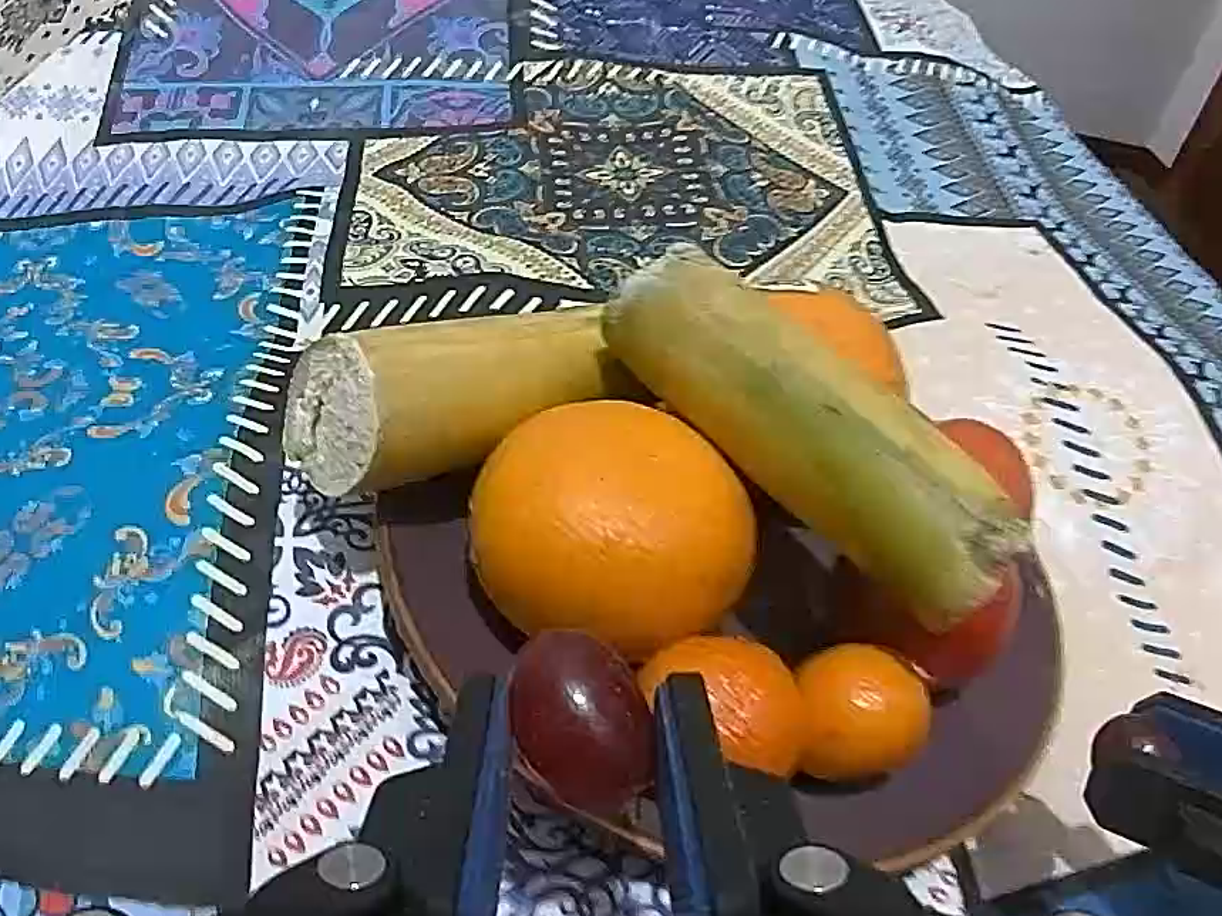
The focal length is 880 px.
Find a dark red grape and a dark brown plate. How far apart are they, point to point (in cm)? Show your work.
Dark red grape: pixel (583, 719), depth: about 11.3 cm
Dark brown plate: pixel (993, 744), depth: about 19.8 cm
Offset in the image plane: about 10.9 cm
Depth offset = 19.8 - 11.3 = 8.5 cm
Distance = sqrt(offset in the image plane^2 + depth offset^2) = sqrt(10.9^2 + 8.5^2) = 13.8 cm
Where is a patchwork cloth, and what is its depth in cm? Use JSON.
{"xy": [19, 445], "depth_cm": 21.5}
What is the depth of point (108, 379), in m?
0.244
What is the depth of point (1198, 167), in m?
1.694
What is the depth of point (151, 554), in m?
0.198
